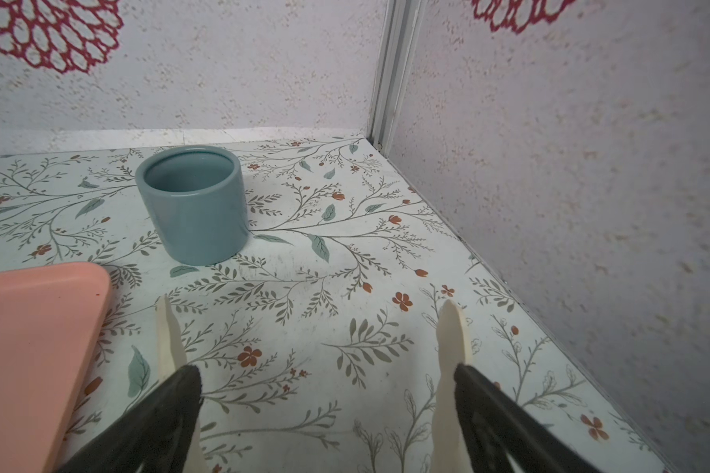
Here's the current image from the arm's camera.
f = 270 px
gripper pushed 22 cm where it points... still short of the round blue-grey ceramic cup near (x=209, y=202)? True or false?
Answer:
False
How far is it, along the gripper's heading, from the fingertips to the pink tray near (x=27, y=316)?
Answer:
The pink tray near (x=27, y=316) is 8.1 cm ahead.
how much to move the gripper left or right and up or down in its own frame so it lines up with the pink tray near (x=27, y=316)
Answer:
The gripper should go 21.0 cm left and 4.7 cm down.
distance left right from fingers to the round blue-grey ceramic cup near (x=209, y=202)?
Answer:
8.6 cm left.
